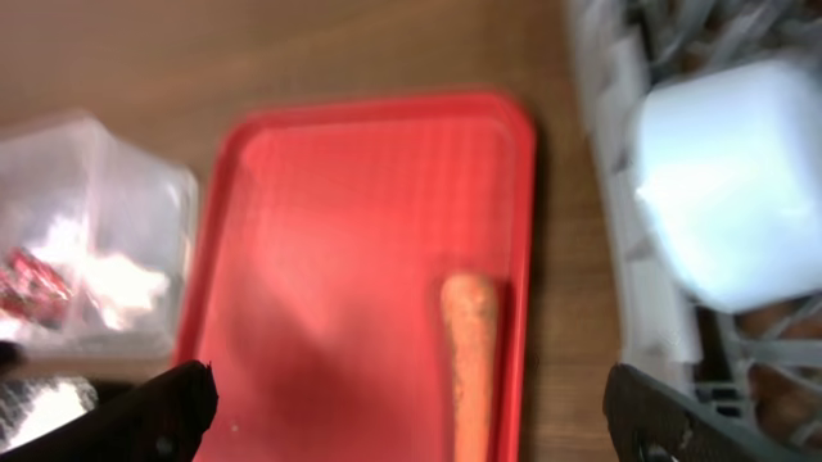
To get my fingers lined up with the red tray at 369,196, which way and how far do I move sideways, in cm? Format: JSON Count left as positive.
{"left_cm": 3}
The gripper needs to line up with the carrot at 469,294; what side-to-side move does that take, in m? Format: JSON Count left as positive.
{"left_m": -0.04}
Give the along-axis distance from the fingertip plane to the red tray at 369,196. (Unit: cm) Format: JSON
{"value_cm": 26}
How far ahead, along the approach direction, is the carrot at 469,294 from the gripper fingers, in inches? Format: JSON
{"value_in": 6}
